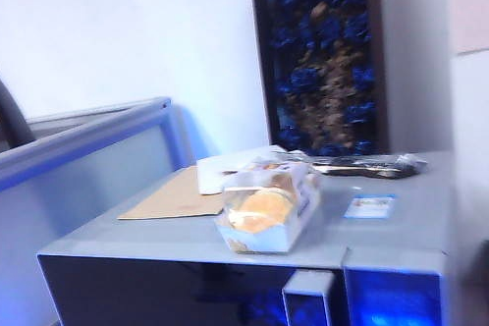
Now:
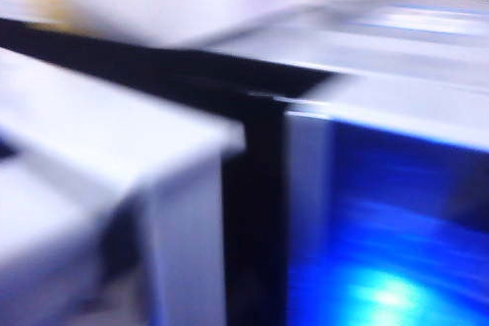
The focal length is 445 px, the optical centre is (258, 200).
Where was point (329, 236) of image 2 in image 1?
[350, 303]
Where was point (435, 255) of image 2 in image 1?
[382, 301]
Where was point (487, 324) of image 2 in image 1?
[403, 318]
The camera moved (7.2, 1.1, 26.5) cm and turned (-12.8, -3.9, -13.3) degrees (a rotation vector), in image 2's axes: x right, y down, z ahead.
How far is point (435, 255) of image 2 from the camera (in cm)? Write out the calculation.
In image 1: (382, 301)
Lens distortion: small
Without the rotation = (382, 301) rotated by (12.8, 3.9, 13.3) degrees = (396, 230)
Shift in x = 396 - 435 = -39 px
Pixels from centre = 396 - 258 = 138 px
Depth = (focal length · move right - pixels from centre · move ahead) / shift = (445 · 7.2 - 138 · 26.5) / (-39) = (3204 - 3657) / (-39) = -453 / (-39) = 11.6 cm
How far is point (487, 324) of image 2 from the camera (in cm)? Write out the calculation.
In image 1: (403, 318)
Lens distortion: small
Without the rotation = (403, 318) rotated by (12.8, 3.9, 13.3) degrees = (411, 251)
Shift in x = 411 - 487 = -76 px
Pixels from centre = 411 - 258 = 153 px
Depth = (focal length · move right - pixels from centre · move ahead) / shift = (445 · 7.2 - 153 · 26.5) / (-76) = (3204 - 4054.5) / (-76) = -850.5 / (-76) = 11.2 cm
